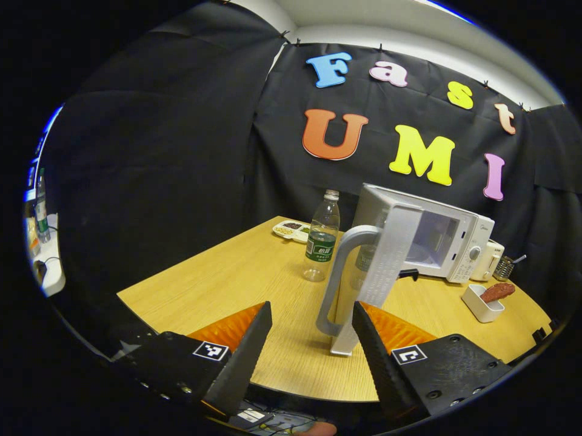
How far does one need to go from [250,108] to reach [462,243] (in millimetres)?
1127

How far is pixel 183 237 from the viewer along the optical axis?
0.83 m

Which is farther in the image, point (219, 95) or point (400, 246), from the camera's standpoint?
point (219, 95)

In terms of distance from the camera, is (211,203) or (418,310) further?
(211,203)

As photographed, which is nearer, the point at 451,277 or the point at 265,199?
the point at 451,277

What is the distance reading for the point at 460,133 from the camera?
2.083 ft

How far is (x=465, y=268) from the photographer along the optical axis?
365mm

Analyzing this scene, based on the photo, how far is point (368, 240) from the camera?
16.1 cm

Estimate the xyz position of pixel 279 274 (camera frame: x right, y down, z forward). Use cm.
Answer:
(-3.0, 14.3, 42.1)

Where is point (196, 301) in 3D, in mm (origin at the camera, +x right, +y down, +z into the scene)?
(-169, 160, 277)

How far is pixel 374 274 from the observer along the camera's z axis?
148 mm

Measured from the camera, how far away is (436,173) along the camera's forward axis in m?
0.72

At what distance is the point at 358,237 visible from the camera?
0.16 metres

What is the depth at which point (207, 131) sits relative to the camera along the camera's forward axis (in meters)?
0.76

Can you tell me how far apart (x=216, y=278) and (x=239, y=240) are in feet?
0.70

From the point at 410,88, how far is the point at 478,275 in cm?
108.5

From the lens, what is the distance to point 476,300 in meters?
0.26

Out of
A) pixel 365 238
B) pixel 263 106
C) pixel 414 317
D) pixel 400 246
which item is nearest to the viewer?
pixel 400 246

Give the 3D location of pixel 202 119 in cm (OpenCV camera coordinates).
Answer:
(-42.4, -50.3, 71.4)

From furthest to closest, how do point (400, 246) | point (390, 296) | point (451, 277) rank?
point (451, 277)
point (390, 296)
point (400, 246)

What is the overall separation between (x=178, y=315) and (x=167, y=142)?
75.7 centimetres

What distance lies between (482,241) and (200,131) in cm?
115.1

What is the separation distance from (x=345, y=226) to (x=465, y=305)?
2.205 feet
